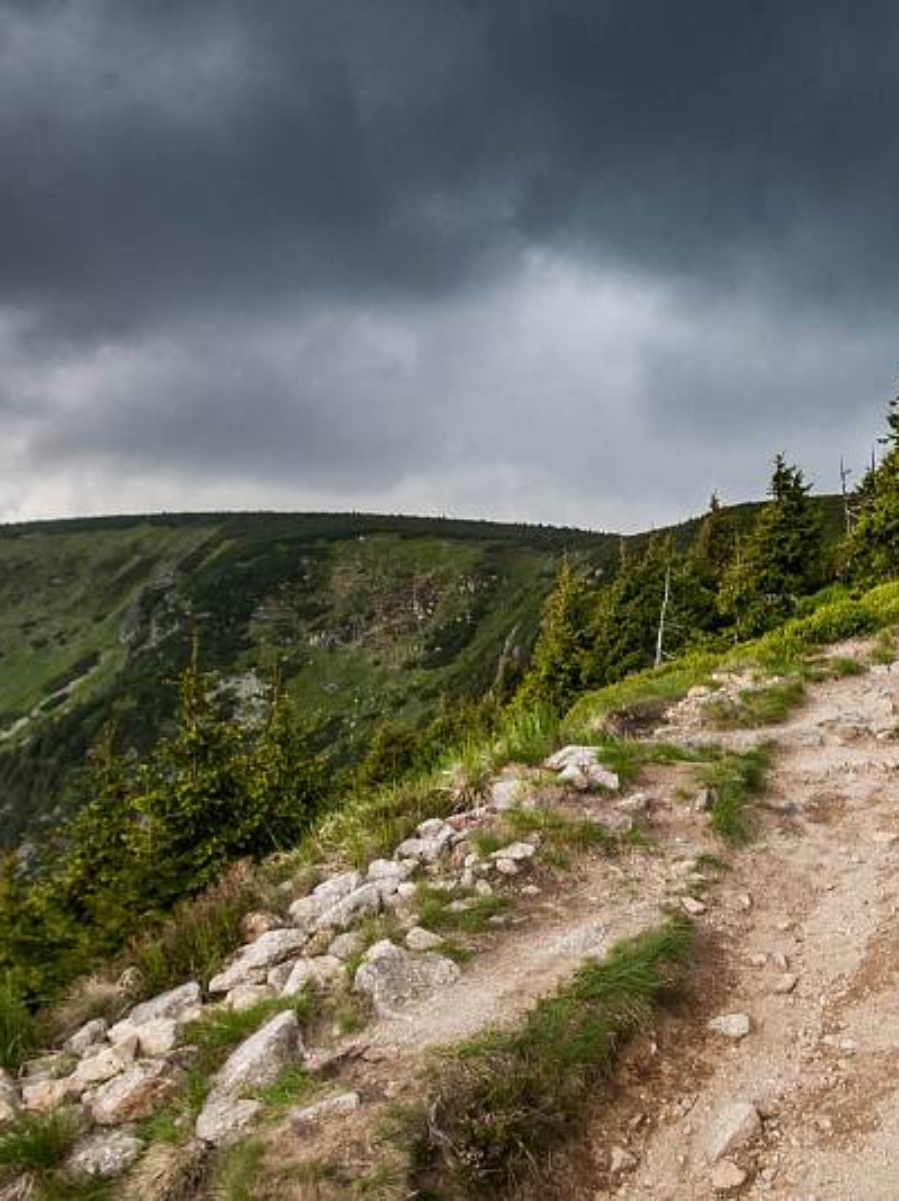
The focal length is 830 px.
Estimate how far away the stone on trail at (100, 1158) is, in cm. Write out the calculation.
Edge pixels: (66, 1160), (141, 1151)
Actual size: about 35.9 cm
Size in the image = sqrt((141 - 66)^2 + (1160 - 1151)^2) = 76 px
Depth = focal length * actual size / size in the image = 830 * 35.9 / 76 = 392.1 cm
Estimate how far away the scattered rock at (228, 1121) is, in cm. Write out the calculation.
Edge pixels: (196, 1120), (255, 1119)
Actual size: about 29.2 cm
Size in the image = sqrt((255 - 196)^2 + (1120 - 1119)^2) = 59 px
Depth = focal length * actual size / size in the image = 830 * 29.2 / 59 = 410.8 cm
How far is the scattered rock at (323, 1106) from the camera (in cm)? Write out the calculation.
Edge pixels: (286, 1120), (361, 1098)
Actual size: about 38.1 cm
Size in the image = sqrt((361 - 286)^2 + (1120 - 1098)^2) = 78 px
Depth = focal length * actual size / size in the image = 830 * 38.1 / 78 = 405.4 cm
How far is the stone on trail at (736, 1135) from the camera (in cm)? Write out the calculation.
Edge pixels: (755, 1103), (705, 1160)
Actual size: about 38.3 cm
Size in the image = sqrt((755 - 705)^2 + (1160 - 1103)^2) = 76 px
Depth = focal length * actual size / size in the image = 830 * 38.3 / 76 = 418.3 cm
